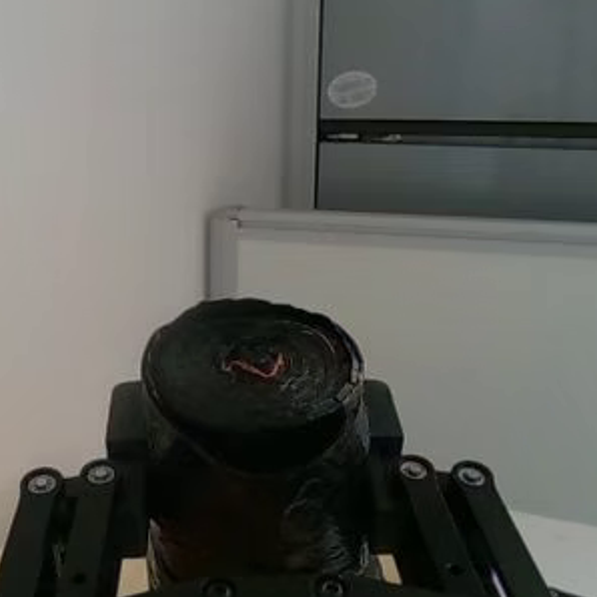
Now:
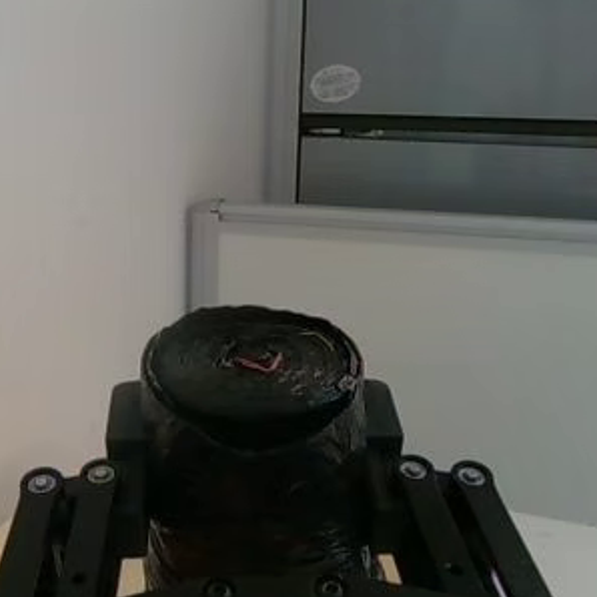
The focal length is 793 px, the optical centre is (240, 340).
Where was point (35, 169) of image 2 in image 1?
[56, 181]
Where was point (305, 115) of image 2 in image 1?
[323, 121]
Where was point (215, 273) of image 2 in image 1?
[233, 279]
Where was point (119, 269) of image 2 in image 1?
[139, 277]
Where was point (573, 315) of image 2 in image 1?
[590, 319]
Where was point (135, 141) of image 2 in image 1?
[154, 151]
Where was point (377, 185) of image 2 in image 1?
[395, 189]
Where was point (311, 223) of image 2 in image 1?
[328, 229]
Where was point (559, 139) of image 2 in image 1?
[578, 142]
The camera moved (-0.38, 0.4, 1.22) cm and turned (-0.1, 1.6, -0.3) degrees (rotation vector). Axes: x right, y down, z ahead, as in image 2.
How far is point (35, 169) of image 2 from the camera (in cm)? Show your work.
Match in image 1: (56, 181)
Lens distortion: small
With the camera's turn undone = (56, 181) rotated by (0.1, -1.6, 0.3) degrees = (33, 177)
Parallax in y = 177 - 169 = 8 px, too small to triangulate
Estimated depth ≈ 59.1 cm
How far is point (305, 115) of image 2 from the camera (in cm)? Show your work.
Match in image 1: (323, 121)
Lens distortion: small
With the camera's turn undone = (323, 121) rotated by (0.1, -1.6, 0.3) degrees = (302, 120)
Parallax in y = 120 - 115 = 5 px, too small to triangulate
Estimated depth ≈ 116.4 cm
